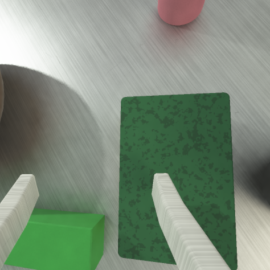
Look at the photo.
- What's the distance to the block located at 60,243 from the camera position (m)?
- Around 0.135 m.
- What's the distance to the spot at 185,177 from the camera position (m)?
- Around 0.135 m.
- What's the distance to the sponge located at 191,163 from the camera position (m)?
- Around 0.136 m.
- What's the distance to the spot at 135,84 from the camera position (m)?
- Around 0.190 m.
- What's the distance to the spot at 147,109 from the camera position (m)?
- Around 0.144 m.
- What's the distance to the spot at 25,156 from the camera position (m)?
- Around 0.189 m.
